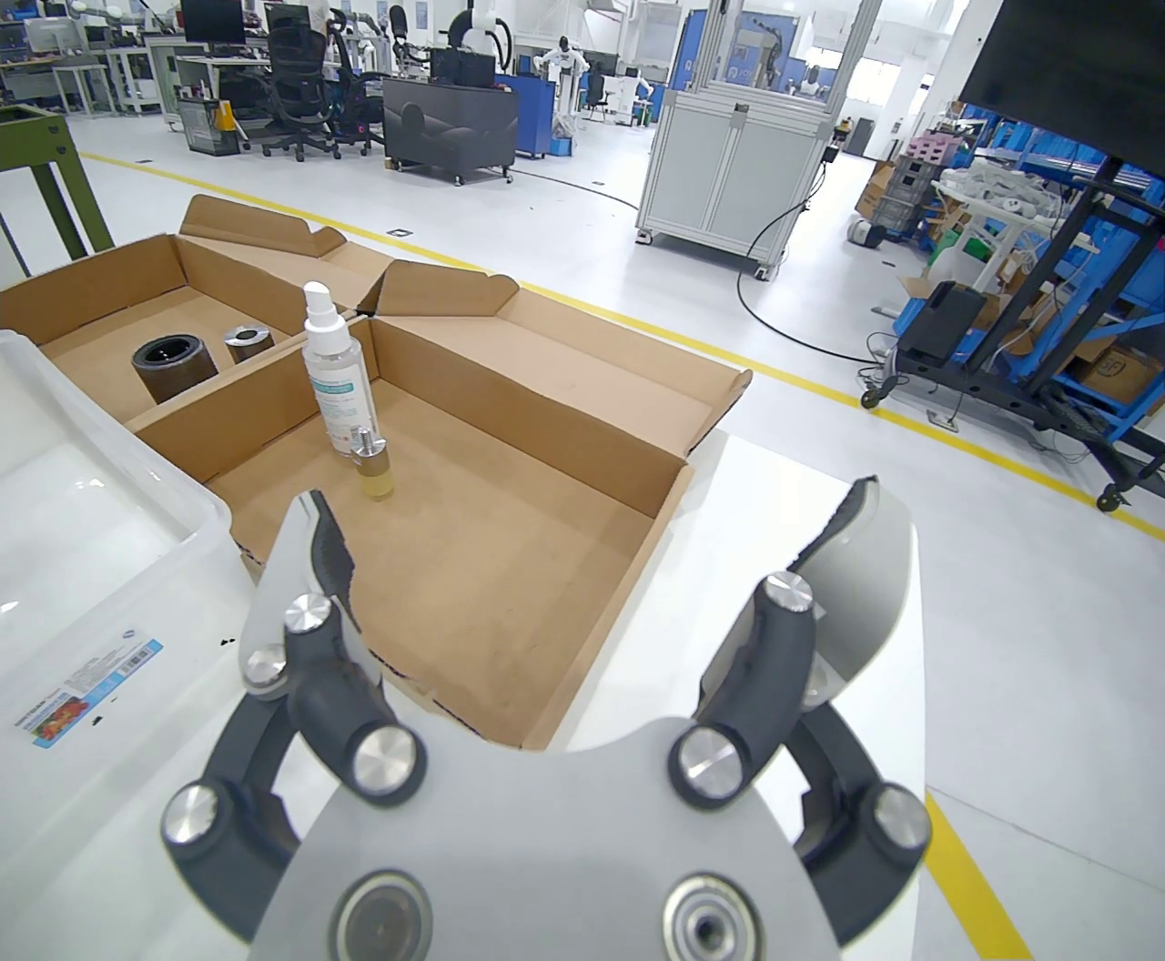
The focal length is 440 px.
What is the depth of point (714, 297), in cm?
239.4
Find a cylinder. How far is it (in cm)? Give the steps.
Position in the image: (176, 361)
Opposite edges: (141, 379), (205, 346)
Apparent span = √((205 - 141)² + (379 - 346)²) = 72 px
Actual span ≈ 5.2 cm
Distance from the camera = focal length · actual span / apparent span = 440 · 5.2 / 72 = 31.8 cm
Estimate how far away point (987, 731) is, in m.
0.856
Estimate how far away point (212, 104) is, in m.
3.181
